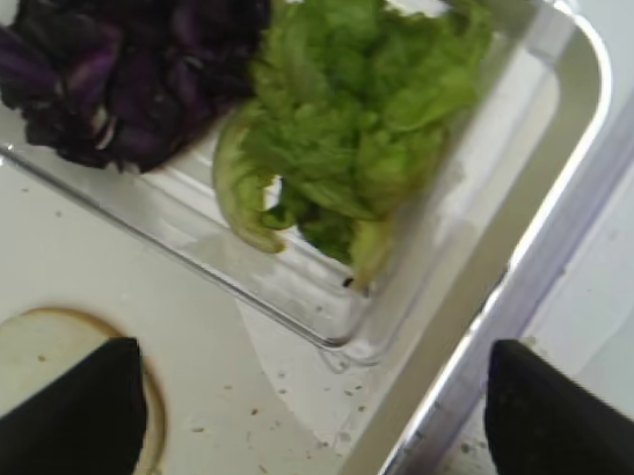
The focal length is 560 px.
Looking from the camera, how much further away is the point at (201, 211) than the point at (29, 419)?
15.4 cm
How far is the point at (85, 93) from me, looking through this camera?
22.0 cm
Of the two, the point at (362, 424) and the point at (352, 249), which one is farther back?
the point at (362, 424)
